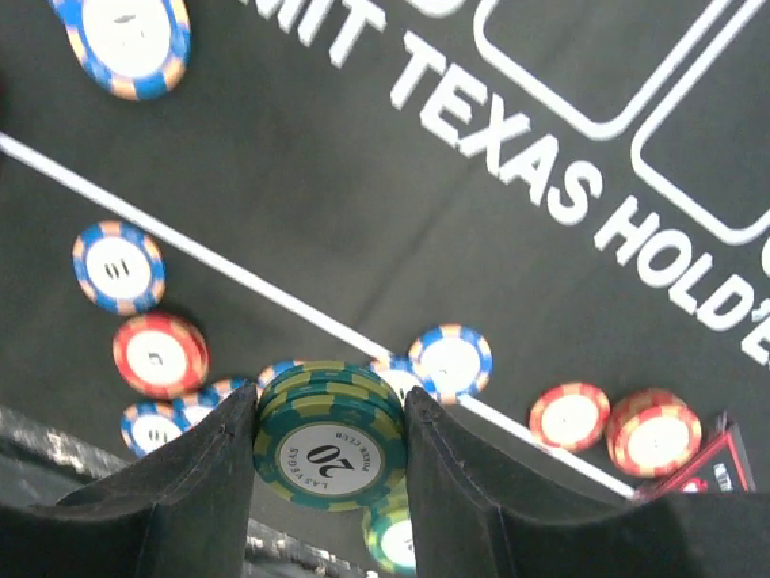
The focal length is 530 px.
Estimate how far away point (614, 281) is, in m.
0.23
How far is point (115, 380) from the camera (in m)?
0.26
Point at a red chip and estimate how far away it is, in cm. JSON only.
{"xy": [160, 350], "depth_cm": 23.8}
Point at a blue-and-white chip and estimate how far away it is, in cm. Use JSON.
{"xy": [129, 41], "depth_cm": 17.2}
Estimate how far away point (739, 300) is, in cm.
23.7
